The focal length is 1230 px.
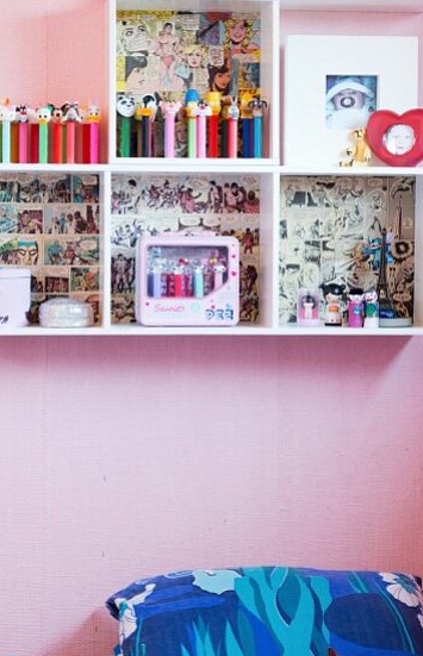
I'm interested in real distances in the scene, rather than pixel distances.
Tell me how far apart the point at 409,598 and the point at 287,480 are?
1.22 ft

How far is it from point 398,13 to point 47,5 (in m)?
0.74

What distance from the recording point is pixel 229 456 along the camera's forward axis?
2629 millimetres

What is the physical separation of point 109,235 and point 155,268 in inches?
5.2

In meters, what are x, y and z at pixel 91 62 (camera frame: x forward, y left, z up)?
(2.52, 0.25, 0.55)

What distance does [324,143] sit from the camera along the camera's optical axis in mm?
2534

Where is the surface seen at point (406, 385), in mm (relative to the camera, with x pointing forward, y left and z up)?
(2675, -422, -123)

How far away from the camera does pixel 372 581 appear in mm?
2441

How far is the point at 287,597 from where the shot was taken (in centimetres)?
237

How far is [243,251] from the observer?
2.59 m

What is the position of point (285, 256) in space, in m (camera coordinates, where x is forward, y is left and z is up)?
(2.61, -0.16, 0.15)

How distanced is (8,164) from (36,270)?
0.26 m

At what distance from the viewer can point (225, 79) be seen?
2553mm

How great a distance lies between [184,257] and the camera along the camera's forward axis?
247 centimetres

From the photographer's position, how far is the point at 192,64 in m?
2.54

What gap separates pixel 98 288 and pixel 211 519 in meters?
0.55

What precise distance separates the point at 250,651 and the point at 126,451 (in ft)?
1.70

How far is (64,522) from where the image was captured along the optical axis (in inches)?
102
